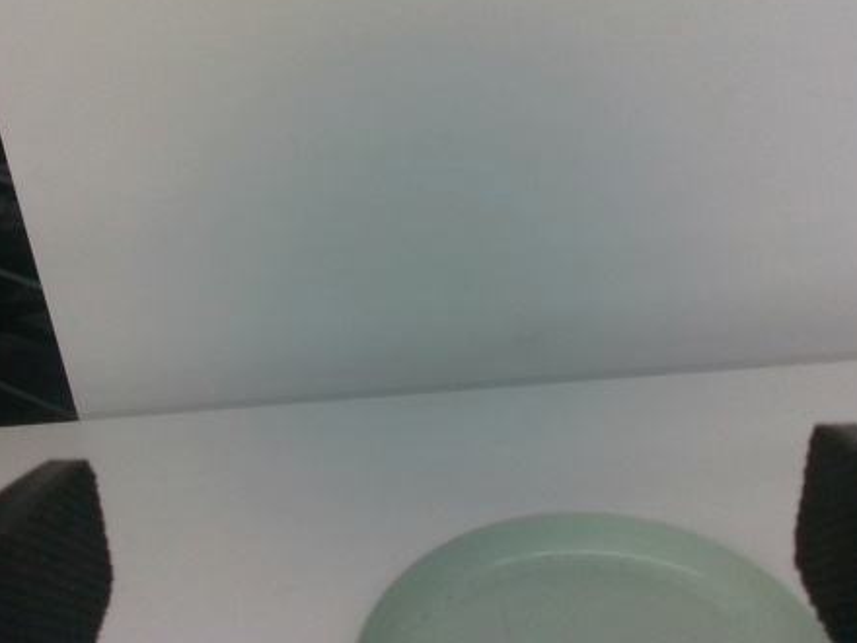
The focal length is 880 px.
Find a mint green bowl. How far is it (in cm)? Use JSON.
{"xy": [579, 577], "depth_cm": 40.6}
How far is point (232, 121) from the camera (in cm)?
57.0
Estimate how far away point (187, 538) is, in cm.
47.0
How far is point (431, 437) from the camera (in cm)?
54.7
